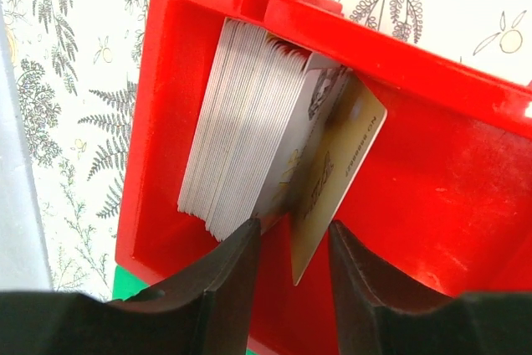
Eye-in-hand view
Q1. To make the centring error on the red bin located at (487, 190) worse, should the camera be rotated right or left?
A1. Left

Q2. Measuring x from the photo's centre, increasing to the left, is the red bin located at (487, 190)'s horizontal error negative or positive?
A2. Negative

